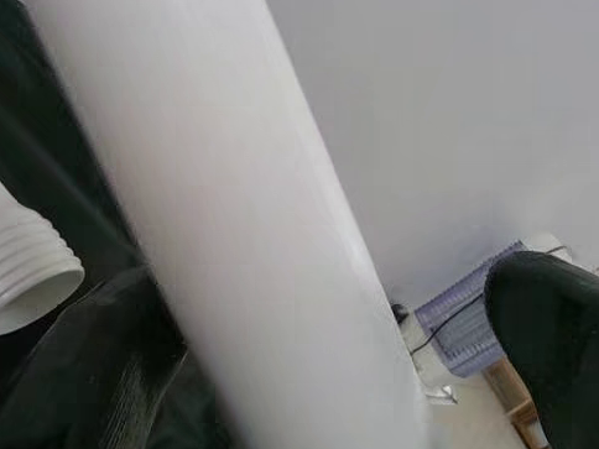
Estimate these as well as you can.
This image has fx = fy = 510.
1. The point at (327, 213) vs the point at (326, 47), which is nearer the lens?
The point at (327, 213)
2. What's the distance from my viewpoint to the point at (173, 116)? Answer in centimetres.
6.5 cm
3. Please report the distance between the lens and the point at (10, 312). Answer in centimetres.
18.9 cm
